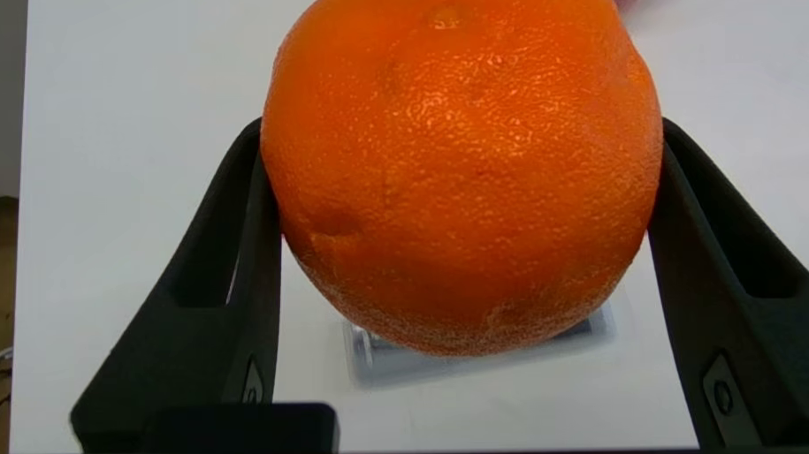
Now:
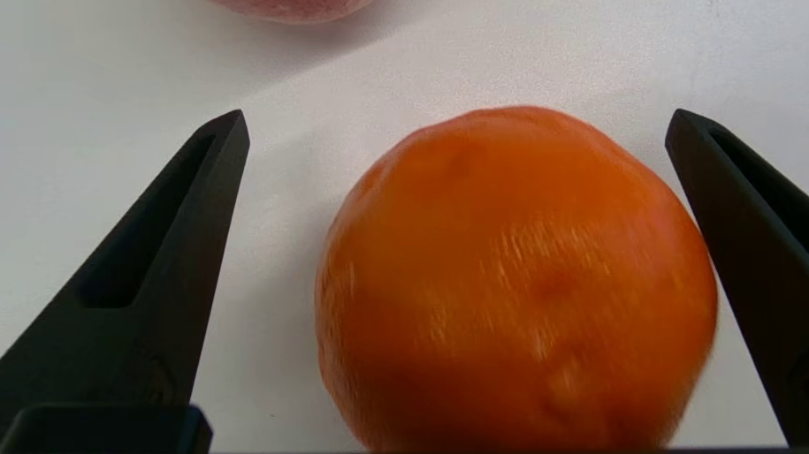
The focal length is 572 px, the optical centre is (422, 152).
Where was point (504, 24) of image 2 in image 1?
[683, 42]
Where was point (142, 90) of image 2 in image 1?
hidden
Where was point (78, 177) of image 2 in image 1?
hidden
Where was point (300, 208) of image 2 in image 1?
hidden
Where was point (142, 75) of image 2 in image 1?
hidden
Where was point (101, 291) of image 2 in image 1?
on the gripper
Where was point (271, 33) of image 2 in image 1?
hidden
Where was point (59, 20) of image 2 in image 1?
hidden
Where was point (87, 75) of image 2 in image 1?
hidden
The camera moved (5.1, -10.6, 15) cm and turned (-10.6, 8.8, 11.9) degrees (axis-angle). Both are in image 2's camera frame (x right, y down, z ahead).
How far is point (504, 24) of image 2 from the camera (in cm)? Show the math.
Match in image 1: (683, 42)
Lens distortion: small
Corrected for the turn = (683, 42) rotated by (10.6, -8.8, -11.9) degrees = (557, -107)
Parallax in y = -107 - 24 = -131 px
Pixels from centre = -107 - 152 = -259 px
Depth = (focal length × move down - pixels from centre × move ahead) / parallax = (572 × (-10.6) - (-259) × 15) / (-131) = (-6063.2 - (-3885)) / (-131) = -2178.2 / (-131) = 16.6 cm
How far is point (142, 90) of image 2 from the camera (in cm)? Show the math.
Match in image 1: hidden, so can't triangulate
Estimated depth ≈ 15.7 cm
